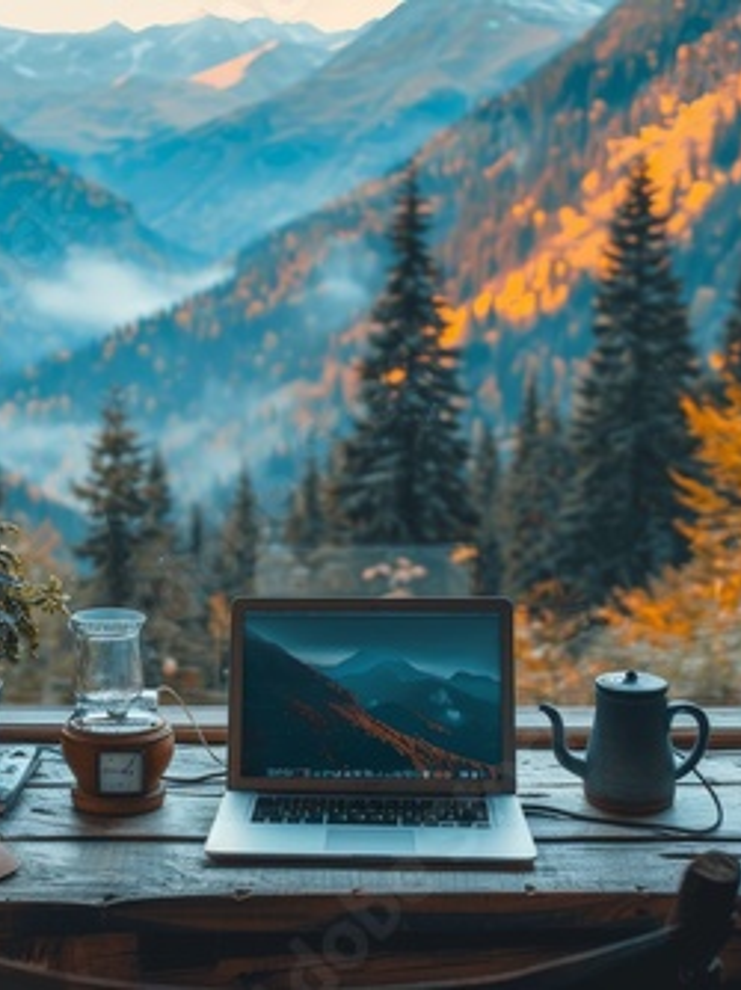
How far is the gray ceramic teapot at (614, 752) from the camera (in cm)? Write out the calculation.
Opposite edges: (551, 741), (709, 741)
Real size ~ 18.4 cm
Size in pixels = 709 - 551 = 158 px
Focal length ~ 1330 px
Distance = focal length * real size / size in pixels = 1330 * 18.4 / 158 = 154.9 cm
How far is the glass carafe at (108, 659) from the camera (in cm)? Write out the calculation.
Opposite edges: (108, 607), (109, 723)
Real size ~ 14.9 cm
Size in pixels = sqrt((109 - 108)**2 + (723 - 607)**2) = 116 px
Distance = focal length * real size / size in pixels = 1330 * 14.9 / 116 = 170.8 cm
